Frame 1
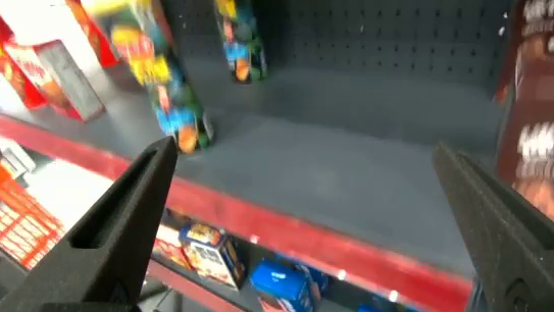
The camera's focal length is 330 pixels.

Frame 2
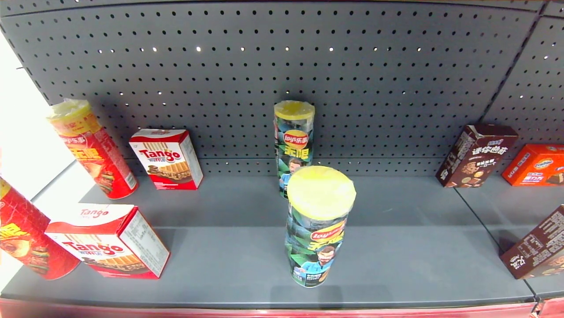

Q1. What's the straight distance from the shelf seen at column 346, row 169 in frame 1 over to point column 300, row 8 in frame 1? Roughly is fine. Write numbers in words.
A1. three hundred one millimetres

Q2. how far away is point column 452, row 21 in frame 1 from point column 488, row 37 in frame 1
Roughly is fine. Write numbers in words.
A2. forty-nine millimetres

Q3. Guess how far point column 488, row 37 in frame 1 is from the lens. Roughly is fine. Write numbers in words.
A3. four hundred twenty-six millimetres

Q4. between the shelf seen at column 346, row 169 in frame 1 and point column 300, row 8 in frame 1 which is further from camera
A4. point column 300, row 8 in frame 1

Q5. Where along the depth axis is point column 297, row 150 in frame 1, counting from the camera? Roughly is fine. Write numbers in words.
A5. four hundred twenty millimetres

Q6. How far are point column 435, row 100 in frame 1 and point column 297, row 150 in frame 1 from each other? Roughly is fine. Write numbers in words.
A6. two hundred one millimetres

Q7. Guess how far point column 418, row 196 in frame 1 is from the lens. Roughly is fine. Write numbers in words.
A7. three hundred twenty-nine millimetres

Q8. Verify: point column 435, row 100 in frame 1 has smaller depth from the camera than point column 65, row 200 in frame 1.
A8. yep

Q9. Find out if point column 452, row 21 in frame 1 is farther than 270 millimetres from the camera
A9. yep

